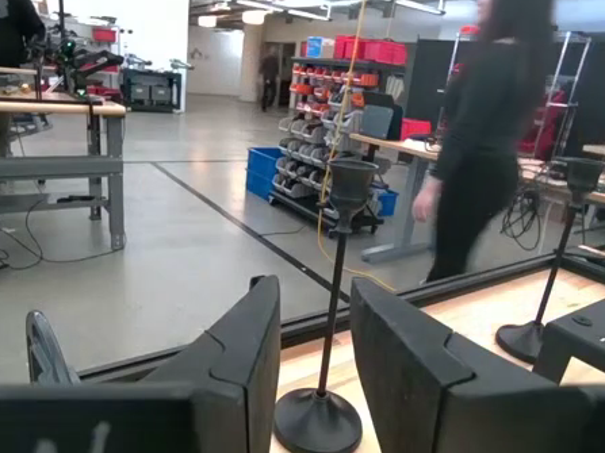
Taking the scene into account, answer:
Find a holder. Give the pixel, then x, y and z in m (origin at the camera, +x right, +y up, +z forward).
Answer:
(318, 417), at (0.012, -0.147, 0.339)

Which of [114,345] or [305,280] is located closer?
[114,345]

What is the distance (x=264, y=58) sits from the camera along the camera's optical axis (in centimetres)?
526.7

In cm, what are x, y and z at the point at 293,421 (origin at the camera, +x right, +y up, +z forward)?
(-0.8, -14.8, 33.3)

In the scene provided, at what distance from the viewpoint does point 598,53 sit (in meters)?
4.47

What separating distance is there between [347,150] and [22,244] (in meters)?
2.16

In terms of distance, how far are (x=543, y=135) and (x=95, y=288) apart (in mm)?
4632

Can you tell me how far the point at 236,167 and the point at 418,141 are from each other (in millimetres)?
2558

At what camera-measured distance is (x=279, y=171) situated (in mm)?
3658

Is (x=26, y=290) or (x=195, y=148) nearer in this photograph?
(x=26, y=290)

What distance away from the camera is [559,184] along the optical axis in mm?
1967

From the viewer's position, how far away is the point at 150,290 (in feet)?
7.15

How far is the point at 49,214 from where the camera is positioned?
2.90 m

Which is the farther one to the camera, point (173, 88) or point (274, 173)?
point (173, 88)

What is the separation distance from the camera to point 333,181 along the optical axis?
28.0 centimetres

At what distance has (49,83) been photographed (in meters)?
2.37

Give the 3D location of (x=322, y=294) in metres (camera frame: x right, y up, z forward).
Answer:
(0.108, -0.374, 2.437)

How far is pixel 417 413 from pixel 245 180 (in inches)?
166.67
